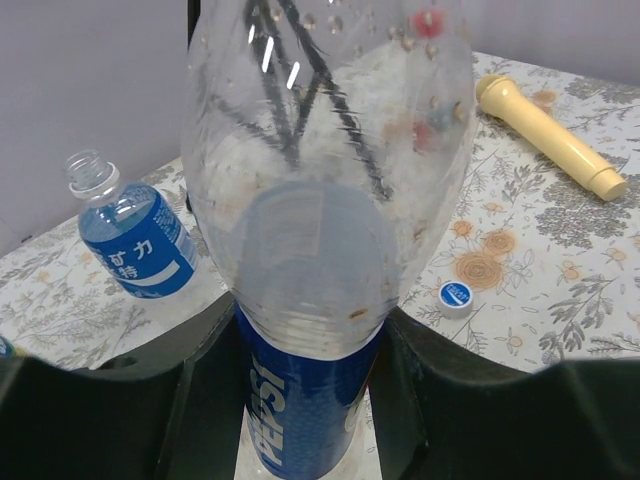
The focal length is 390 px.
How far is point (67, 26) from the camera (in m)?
0.478
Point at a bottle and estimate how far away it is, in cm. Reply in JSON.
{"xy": [130, 227], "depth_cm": 26.0}
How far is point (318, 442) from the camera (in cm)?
12.2
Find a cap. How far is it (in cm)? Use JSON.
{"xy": [454, 294], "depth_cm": 34.4}
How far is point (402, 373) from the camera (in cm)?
8.3
